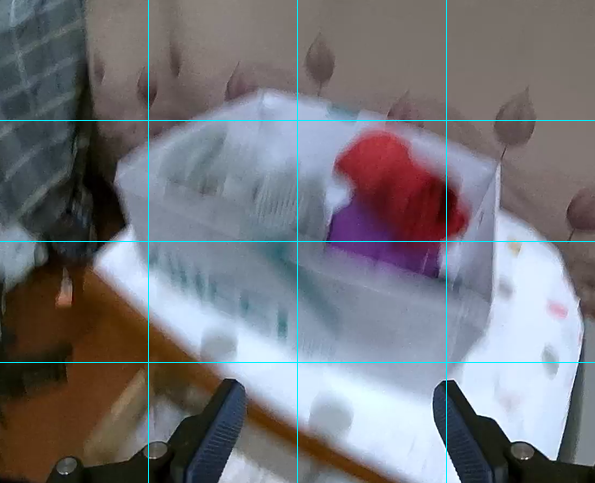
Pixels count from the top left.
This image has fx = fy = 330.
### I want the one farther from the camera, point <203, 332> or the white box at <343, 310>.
Point <203, 332>.

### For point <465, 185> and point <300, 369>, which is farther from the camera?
Point <465, 185>.

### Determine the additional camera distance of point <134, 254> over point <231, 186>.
Around 0.070 m.

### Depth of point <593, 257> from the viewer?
Around 0.339 m.

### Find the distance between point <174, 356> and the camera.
Around 0.253 m.

